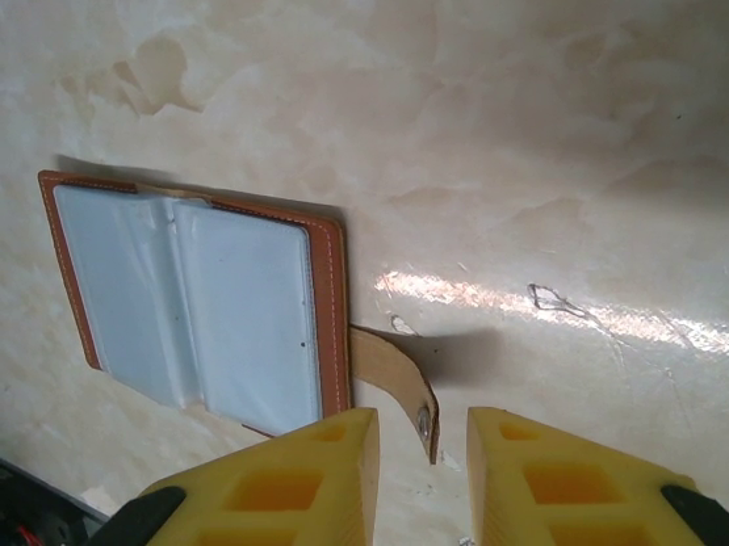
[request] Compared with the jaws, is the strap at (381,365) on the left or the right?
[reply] Left.
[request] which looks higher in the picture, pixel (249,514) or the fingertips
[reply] The fingertips are higher in the picture.
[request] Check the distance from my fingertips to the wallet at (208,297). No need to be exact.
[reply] 5 inches.
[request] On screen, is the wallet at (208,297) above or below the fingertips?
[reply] In the 2D image, the wallet at (208,297) is above the fingertips.
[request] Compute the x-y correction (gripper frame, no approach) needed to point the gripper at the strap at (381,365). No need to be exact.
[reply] Left by 1 inch, down by 2 inches.
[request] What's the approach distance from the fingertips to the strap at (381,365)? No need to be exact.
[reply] 3 inches.
